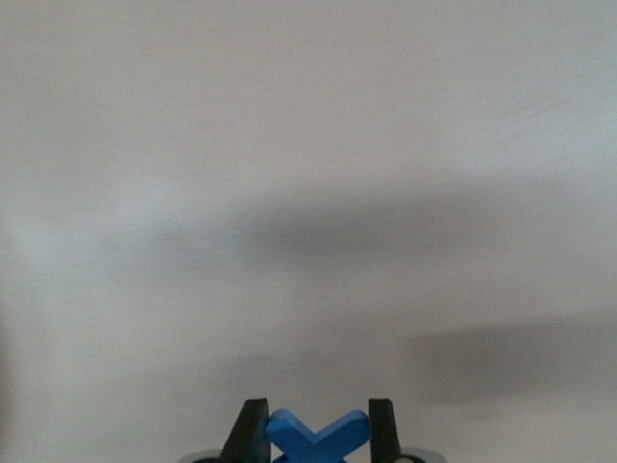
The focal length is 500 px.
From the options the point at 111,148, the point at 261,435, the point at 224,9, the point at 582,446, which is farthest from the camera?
the point at 111,148

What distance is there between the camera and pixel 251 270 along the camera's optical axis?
0.23 meters

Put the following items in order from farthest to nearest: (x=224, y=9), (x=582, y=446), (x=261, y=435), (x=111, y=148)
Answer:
1. (x=111, y=148)
2. (x=224, y=9)
3. (x=582, y=446)
4. (x=261, y=435)

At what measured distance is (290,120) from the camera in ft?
0.70

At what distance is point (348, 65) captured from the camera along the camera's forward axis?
20.3 cm

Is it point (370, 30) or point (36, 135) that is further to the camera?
point (36, 135)

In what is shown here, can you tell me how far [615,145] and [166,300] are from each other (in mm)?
201

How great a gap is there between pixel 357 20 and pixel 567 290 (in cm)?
13.4

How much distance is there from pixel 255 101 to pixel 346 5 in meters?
0.05

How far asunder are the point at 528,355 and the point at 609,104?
99 millimetres

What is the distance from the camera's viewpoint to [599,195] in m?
0.18

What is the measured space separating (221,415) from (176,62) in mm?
163

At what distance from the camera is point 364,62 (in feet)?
0.66

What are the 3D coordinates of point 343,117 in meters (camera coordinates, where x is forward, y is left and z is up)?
(0.206, -0.015, 0.047)

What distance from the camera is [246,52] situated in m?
0.22

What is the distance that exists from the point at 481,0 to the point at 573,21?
0.03 metres

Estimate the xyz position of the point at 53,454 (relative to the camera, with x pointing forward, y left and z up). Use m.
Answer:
(0.272, 0.134, -0.118)

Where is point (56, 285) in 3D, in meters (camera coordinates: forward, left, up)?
(0.261, 0.126, -0.027)

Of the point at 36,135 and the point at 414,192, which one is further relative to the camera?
the point at 36,135

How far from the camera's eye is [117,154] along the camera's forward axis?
243mm

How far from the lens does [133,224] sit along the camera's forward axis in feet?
0.80

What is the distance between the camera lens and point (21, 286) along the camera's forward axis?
0.27 metres

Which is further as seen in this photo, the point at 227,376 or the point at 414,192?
the point at 227,376
